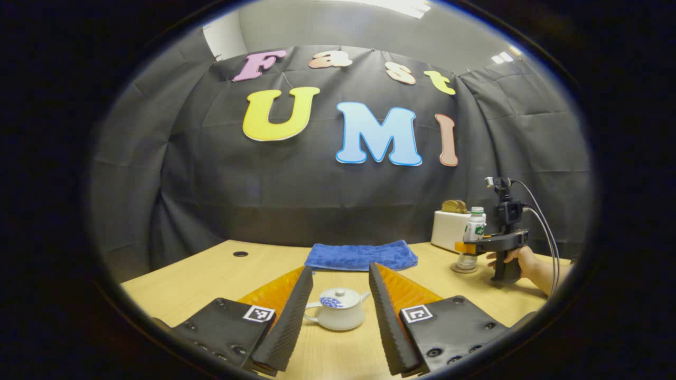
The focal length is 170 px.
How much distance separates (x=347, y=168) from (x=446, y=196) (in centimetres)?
48.6

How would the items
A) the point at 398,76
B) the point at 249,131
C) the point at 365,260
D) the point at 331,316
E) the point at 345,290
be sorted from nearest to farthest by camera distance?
the point at 331,316
the point at 345,290
the point at 365,260
the point at 249,131
the point at 398,76

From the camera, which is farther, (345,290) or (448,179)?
(448,179)

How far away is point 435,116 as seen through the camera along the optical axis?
693mm

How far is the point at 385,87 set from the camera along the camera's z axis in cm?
68.2

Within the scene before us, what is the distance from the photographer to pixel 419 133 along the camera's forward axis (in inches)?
26.81

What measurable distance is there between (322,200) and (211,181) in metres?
0.533

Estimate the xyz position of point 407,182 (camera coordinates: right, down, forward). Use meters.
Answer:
(0.284, -0.056, 0.667)

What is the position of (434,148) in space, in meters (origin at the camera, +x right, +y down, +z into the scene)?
(0.451, -0.245, 0.683)

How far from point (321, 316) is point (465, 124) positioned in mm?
1149

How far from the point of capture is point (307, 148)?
64.6 centimetres

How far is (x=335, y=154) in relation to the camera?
0.651 m

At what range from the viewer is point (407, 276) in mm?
397

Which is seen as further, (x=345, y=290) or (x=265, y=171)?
(x=265, y=171)

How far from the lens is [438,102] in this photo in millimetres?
700

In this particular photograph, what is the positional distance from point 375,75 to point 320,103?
0.393 meters

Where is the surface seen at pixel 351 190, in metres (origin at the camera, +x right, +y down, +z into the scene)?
(0.045, -0.015, 0.653)

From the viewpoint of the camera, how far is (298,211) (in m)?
0.643

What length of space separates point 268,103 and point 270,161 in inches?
13.40

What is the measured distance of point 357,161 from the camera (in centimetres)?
65.4

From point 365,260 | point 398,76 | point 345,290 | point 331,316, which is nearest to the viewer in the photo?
point 331,316

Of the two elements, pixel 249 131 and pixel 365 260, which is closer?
pixel 365 260

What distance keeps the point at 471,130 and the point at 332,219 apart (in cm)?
98.1
